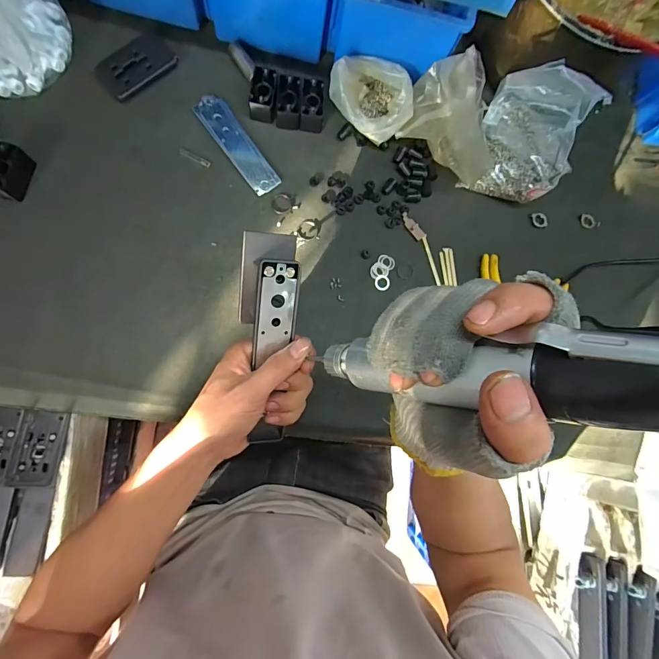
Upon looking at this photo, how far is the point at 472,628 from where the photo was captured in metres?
0.29

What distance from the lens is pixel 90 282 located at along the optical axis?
43.2cm

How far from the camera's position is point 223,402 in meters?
0.30

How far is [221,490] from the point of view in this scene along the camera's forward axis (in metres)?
0.51

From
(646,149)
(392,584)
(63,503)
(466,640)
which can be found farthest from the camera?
(646,149)

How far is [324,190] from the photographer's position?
480 mm

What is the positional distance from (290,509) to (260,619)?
0.20 meters

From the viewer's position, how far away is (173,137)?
468mm

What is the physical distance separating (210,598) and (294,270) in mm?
318

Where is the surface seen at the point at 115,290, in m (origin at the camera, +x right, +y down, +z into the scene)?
(-0.247, -0.044, 0.435)

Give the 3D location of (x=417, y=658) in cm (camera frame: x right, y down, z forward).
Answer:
(6.4, 24.2, 27.8)

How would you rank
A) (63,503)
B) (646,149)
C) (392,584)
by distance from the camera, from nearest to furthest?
(392,584), (63,503), (646,149)

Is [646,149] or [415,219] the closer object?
[415,219]

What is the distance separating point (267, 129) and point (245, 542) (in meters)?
0.49

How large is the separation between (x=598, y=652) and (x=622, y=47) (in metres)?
0.79

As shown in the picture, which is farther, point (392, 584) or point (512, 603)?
point (392, 584)

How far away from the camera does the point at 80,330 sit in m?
0.42

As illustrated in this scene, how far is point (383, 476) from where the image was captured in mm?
573

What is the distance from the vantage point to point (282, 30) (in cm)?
46.4

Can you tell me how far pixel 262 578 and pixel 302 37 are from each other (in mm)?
603

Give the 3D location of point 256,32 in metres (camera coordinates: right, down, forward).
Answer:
(-0.092, -0.372, 0.473)

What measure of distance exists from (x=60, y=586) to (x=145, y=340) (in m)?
0.24
